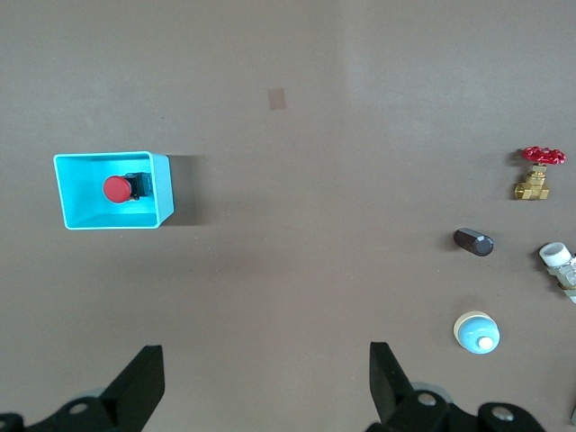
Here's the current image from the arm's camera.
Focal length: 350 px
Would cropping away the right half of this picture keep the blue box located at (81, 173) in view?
yes

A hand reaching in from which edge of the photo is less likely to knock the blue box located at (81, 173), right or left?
right

